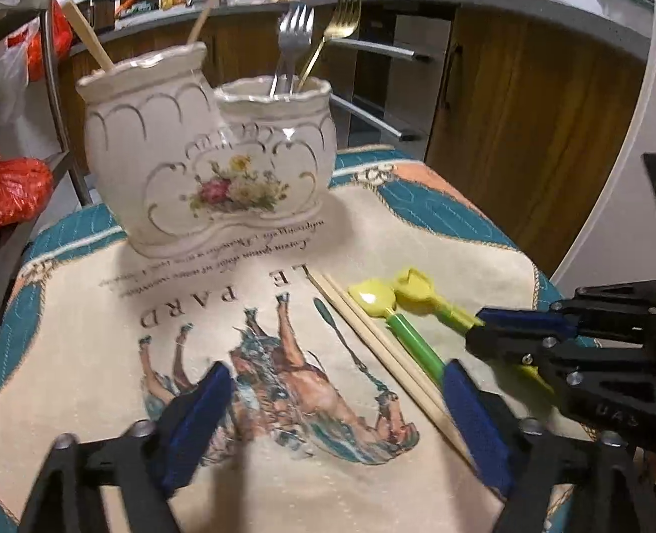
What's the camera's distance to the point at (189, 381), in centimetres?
13.2 centimetres
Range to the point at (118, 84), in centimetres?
10.8 centimetres
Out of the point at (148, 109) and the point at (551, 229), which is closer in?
the point at (148, 109)
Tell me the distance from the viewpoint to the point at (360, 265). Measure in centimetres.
19.9 centimetres
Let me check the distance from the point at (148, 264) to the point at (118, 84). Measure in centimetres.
12.2 centimetres
